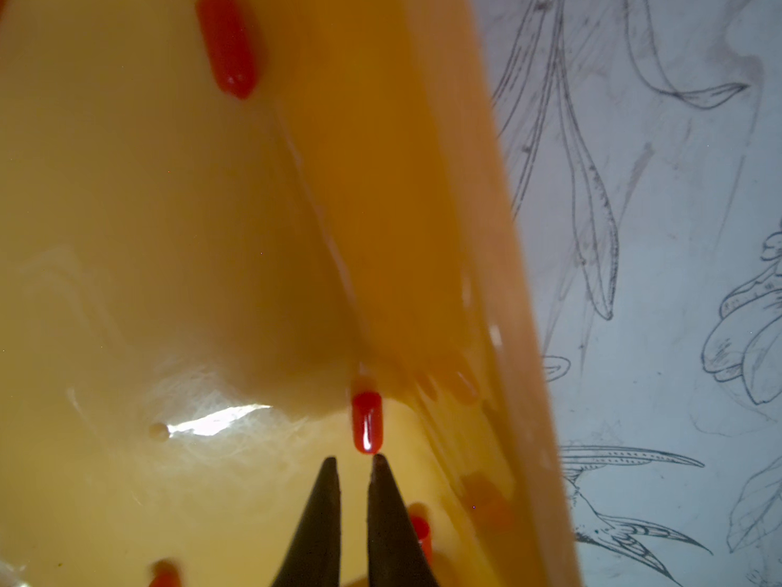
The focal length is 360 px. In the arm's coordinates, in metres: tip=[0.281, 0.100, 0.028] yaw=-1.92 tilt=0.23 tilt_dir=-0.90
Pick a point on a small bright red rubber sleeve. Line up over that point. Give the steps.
Small bright red rubber sleeve: pixel (366, 423)
Where the gripper would land: (348, 433)
Error right in the picture ~ 0.006 m
Error up in the picture ~ 0.004 m
Picture right, in the arm's axes = (cos(yaw), sin(yaw)) = (cos(-1.92), sin(-1.92)) = (-0.342, -0.940)
Picture up, in the arm's axes = (-sin(yaw), cos(yaw)) = (0.940, -0.342)
Move = error right * picture right + error up * picture up = 0.006 * (-0.342, -0.940) + 0.004 * (0.940, -0.342) = (0.002, -0.007) m
Target = tip + move = (0.281, 0.100) + (0.002, -0.007) = (0.283, 0.093) m
Length of the move = sqrt(0.002**2 + (-0.007)**2) = 0.007 m
Lined up to begin with (within 0.02 m)? 0.007 < 0.02, so yes
